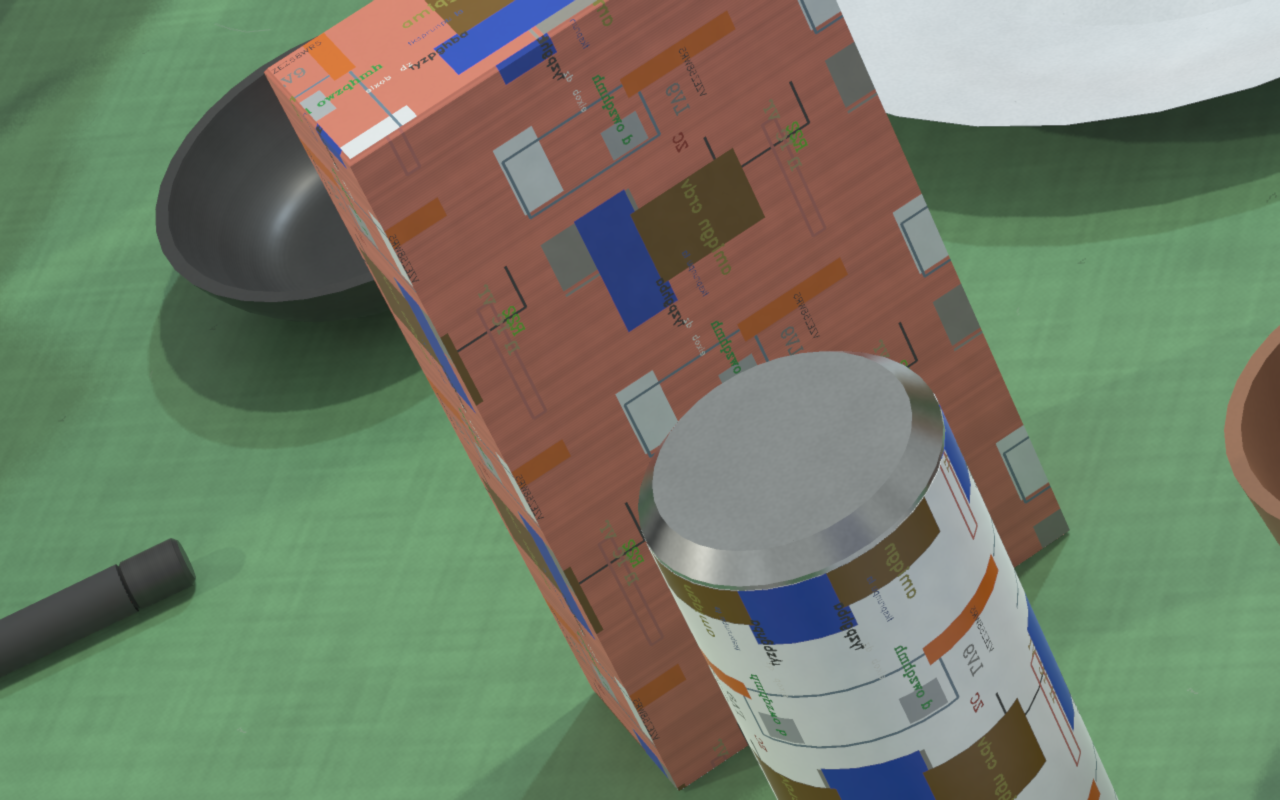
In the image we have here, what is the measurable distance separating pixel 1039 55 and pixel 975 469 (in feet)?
0.460

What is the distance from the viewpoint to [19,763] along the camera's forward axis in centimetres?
115.5

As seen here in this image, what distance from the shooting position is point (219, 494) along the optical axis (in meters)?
1.193

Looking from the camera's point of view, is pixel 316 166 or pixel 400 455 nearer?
pixel 316 166

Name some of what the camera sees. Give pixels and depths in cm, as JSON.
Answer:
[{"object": "box", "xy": [637, 274], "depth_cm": 101.6}]

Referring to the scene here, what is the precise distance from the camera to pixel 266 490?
1189 mm

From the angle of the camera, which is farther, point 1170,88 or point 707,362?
point 1170,88

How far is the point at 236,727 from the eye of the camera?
113.9 centimetres

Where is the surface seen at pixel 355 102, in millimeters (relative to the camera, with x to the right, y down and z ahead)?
(-49, -51, 988)

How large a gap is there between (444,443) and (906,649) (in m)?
0.265

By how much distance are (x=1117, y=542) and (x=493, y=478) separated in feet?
0.405

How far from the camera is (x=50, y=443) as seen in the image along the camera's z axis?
4.022 feet

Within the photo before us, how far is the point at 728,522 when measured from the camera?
0.924 meters

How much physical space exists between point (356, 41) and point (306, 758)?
18.3cm

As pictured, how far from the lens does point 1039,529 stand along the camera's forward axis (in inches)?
42.87

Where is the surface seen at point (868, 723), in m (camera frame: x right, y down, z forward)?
(0.037, 0.053, 0.937)

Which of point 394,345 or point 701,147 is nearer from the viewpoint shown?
point 701,147

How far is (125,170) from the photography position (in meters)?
1.287
